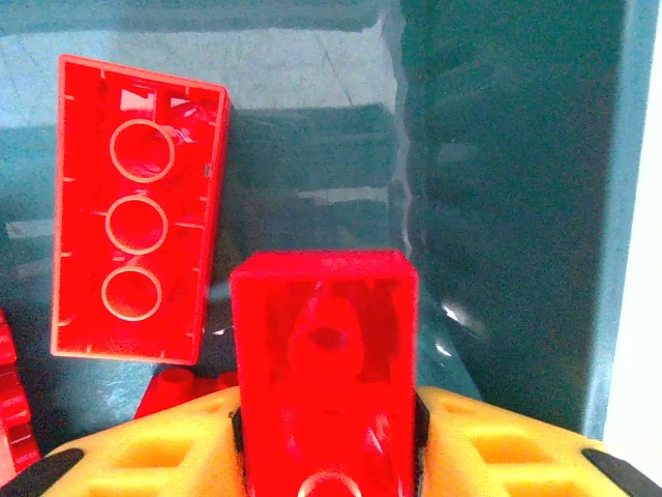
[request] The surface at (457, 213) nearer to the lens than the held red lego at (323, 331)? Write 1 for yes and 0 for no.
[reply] 0
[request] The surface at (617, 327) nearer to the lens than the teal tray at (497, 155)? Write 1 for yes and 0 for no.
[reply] 1
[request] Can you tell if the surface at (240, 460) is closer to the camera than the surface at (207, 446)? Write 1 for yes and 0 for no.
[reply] 0
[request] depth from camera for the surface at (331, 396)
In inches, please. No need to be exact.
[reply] Approx. 3 inches
